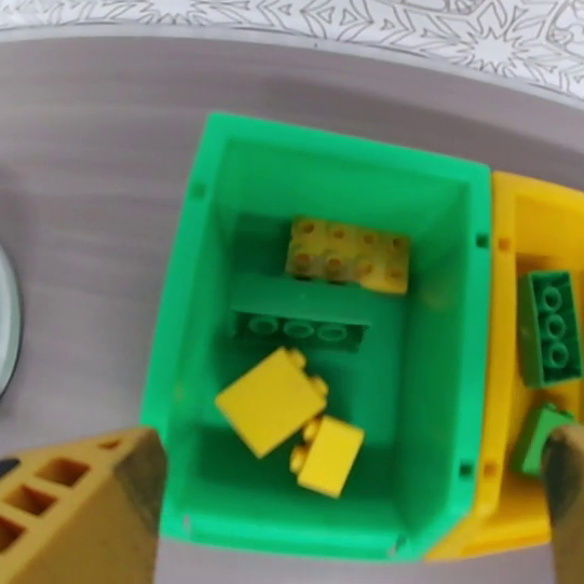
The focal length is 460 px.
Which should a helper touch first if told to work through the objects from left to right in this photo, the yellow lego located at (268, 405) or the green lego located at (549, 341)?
the yellow lego
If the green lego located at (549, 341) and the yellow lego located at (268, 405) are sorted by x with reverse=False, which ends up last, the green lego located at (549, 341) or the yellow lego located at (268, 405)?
the green lego
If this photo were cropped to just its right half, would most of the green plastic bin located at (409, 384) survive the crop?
yes
